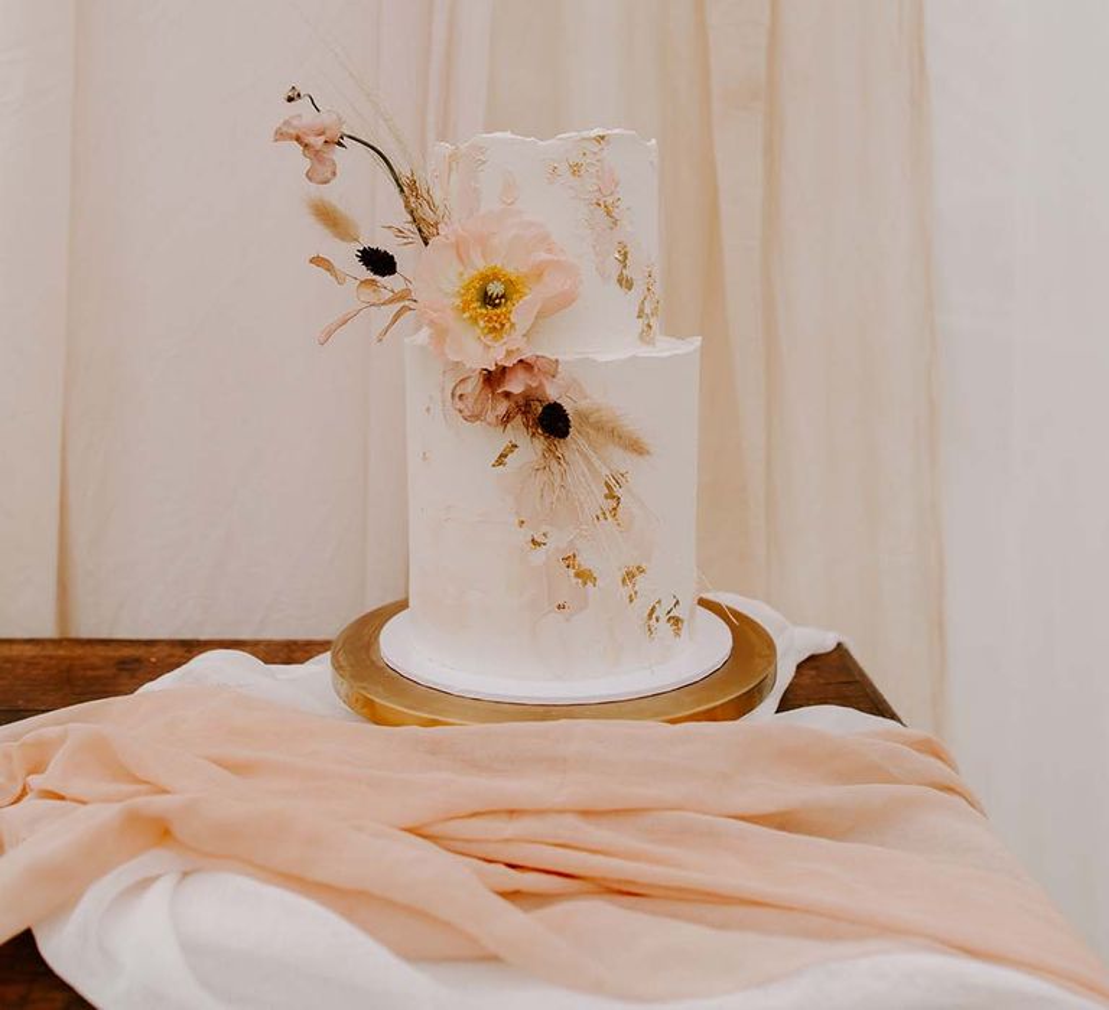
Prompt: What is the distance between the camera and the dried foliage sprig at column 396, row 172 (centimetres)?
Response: 116.0 centimetres

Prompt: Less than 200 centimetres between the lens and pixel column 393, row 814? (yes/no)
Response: yes

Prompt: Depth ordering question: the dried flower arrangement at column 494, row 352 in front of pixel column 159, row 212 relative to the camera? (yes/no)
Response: yes

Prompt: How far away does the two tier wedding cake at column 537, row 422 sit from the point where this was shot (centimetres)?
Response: 106.7 centimetres

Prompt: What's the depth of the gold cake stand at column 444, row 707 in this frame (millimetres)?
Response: 1064 millimetres

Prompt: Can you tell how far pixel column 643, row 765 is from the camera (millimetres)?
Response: 990 millimetres

